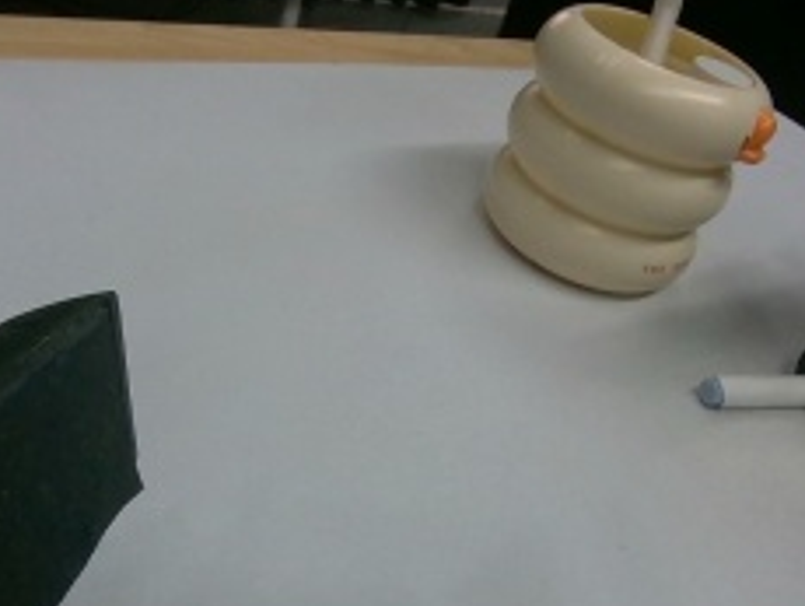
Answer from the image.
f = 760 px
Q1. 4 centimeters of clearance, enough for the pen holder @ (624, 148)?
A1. no

